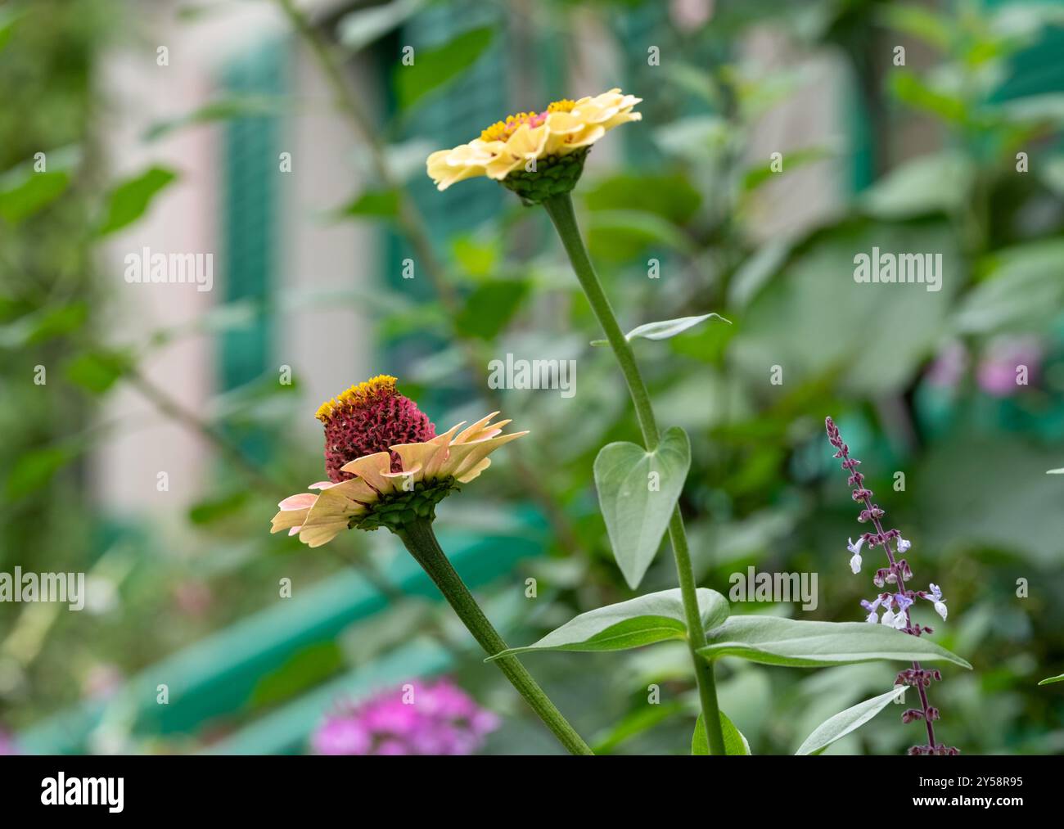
> camera to the curved flower stem at (649, 441) distance pls
(Unit: inches) No need to be exact. Answer in JSON.
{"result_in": 20}
